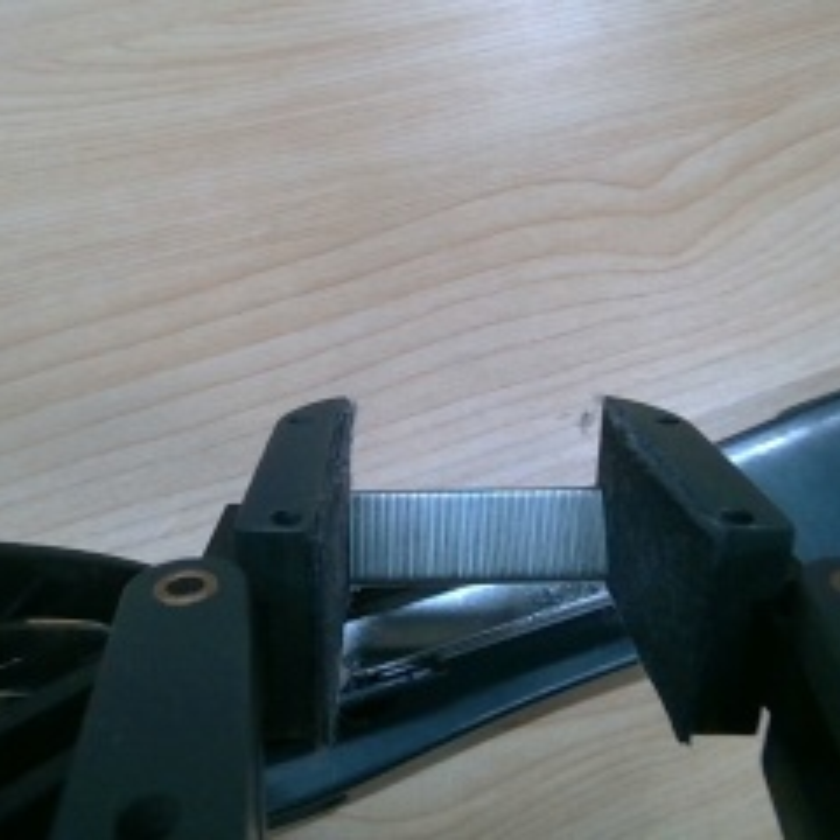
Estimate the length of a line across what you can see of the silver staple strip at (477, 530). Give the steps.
True span ≈ 1.1 cm
Endpoints: (477, 491), (477, 579)
Apparent span = 579 − 491 = 88 px
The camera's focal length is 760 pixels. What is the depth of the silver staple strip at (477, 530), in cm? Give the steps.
Distance = focal length × true span ÷ apparent span = 760 × 1.1 ÷ 88 = 9.5 cm
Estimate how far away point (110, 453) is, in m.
0.192
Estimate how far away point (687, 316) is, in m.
0.210
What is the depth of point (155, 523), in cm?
18.5
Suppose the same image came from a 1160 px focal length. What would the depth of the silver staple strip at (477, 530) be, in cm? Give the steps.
Distance = focal length × true span ÷ apparent span = 1160 × 1.1 ÷ 88 = 14.5 cm
